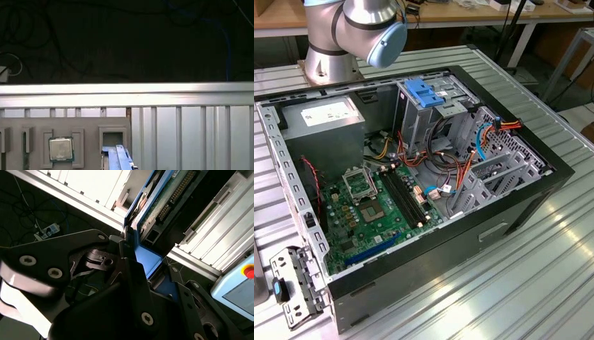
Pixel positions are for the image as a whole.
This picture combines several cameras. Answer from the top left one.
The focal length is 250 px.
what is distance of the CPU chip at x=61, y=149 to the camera Maybe 37.4 centimetres.
